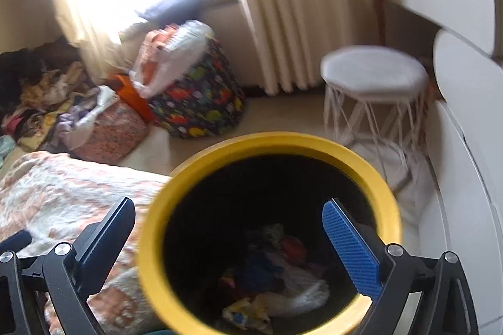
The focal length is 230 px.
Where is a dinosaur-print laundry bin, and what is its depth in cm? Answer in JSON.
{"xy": [202, 104], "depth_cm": 116.2}
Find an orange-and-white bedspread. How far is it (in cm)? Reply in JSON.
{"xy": [48, 194], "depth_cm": 38.6}
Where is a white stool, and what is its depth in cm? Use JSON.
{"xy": [368, 74], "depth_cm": 54.7}
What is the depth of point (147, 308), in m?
0.211
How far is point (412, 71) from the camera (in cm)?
49.2
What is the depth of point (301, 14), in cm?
99.1
